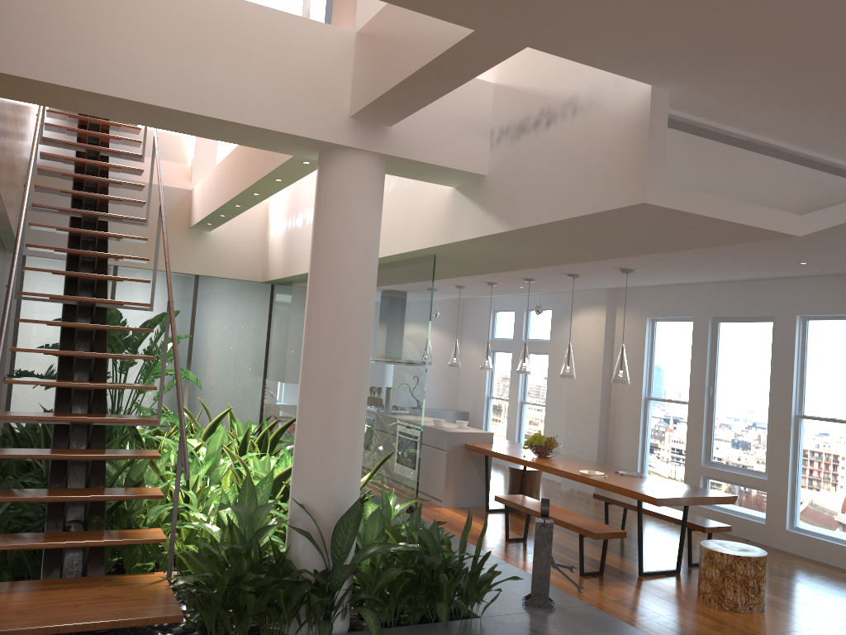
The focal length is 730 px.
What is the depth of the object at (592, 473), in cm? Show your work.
Endpoints: (579, 472), (605, 474)
Actual size: about 23.3 cm
Apparent size = sqrt((605 - 579)^2 + (474 - 472)^2) = 26 px
Distance = focal length * actual size / apparent size = 730 * 23.3 / 26 = 654.2 cm
